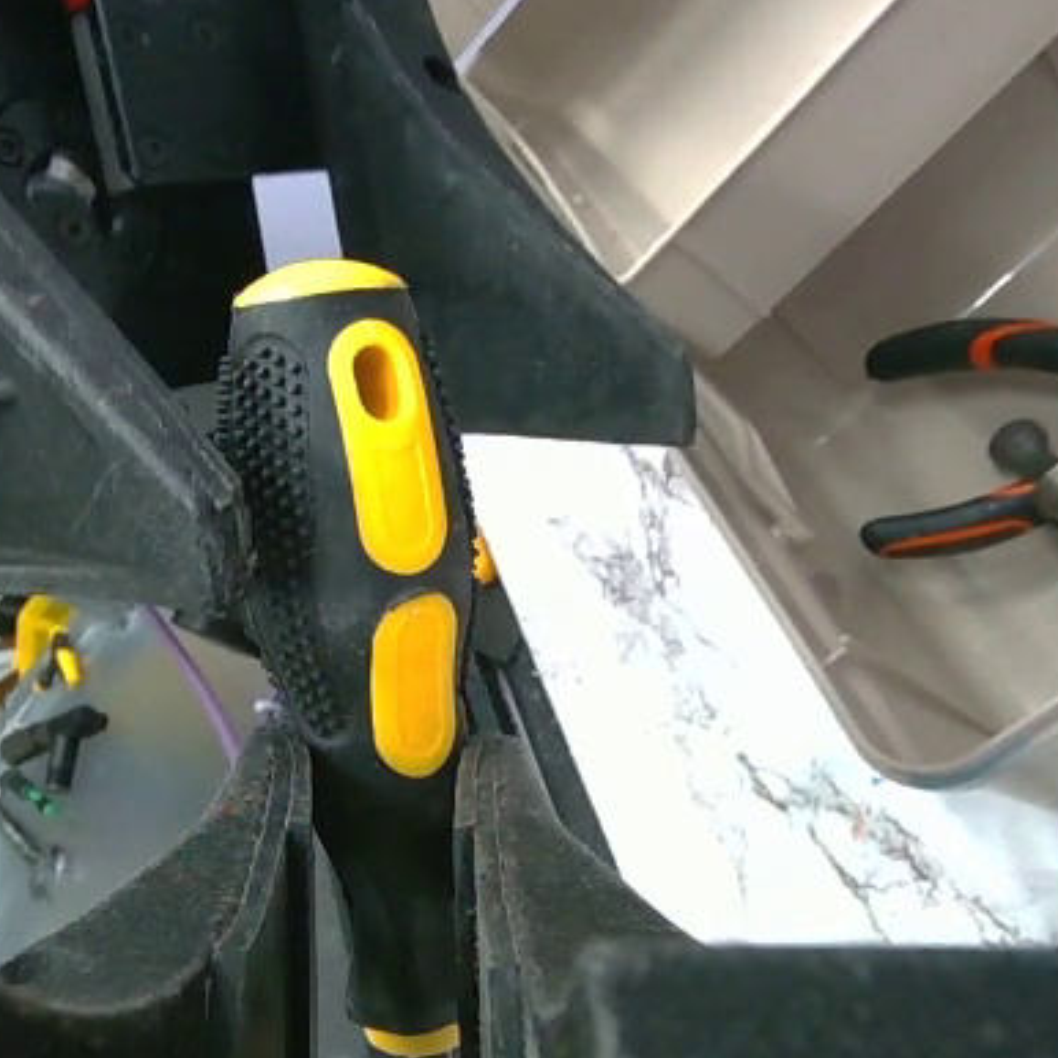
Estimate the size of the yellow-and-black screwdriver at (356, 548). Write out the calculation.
Real span ≈ 9.5 cm
Edge pixels: (306, 264), (446, 1052)
Span in the image = √((446 − 306)² + (1052 − 264)²) = 800 px
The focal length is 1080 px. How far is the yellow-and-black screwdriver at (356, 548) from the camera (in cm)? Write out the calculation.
Depth = focal length × real span / span in the image = 1080 × 9.5 / 800 = 12.8 cm
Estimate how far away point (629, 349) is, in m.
0.166
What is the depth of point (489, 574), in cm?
55.5
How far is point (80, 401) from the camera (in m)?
0.112
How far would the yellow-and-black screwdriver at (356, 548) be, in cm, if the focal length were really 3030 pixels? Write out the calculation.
Depth = focal length × real span / span in the image = 3030 × 9.5 / 800 = 36.0 cm
